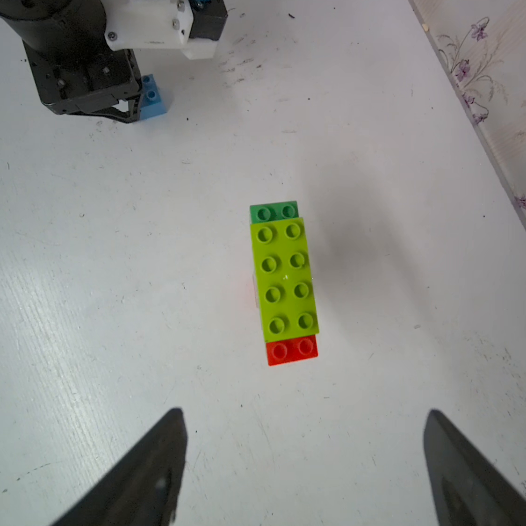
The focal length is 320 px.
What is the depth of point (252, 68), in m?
0.369
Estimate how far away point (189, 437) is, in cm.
30.0
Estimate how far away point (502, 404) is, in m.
0.360
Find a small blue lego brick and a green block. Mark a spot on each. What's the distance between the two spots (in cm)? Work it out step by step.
Small blue lego brick: at (152, 108), depth ≈ 32.5 cm
Green block: at (290, 320), depth ≈ 17.9 cm
Gap in the image plane ≈ 22.7 cm
Depth gap = 32.5 − 17.9 = 14.6 cm
Total distance = √(gap in the image plane² + depth gap²) = √(22.7² + 14.6²) = 27.0 cm
